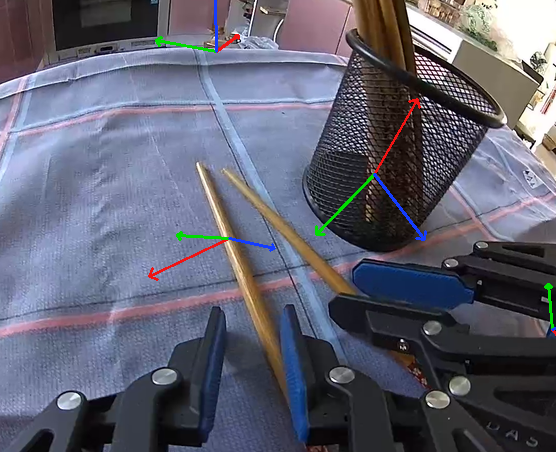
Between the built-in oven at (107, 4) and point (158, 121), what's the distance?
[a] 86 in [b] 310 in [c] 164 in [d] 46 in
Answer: a
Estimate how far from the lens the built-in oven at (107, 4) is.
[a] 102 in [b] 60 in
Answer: b
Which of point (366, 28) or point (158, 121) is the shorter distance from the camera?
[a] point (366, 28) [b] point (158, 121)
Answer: a
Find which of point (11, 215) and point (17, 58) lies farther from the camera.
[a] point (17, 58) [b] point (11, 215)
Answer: a
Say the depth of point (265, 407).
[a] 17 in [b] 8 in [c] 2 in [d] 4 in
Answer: d
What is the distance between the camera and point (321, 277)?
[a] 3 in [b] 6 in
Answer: b
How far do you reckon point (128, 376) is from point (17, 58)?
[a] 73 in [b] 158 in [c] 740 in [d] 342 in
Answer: a
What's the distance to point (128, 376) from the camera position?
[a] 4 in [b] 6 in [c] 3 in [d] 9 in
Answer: a
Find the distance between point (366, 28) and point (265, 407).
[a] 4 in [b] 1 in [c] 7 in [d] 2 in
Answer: c
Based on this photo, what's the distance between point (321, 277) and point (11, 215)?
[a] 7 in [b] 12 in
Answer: a
